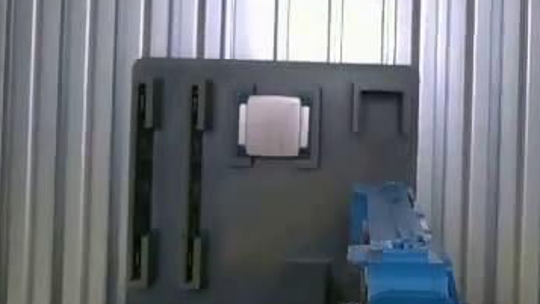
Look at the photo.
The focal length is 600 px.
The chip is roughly 5.0 centimeters across.
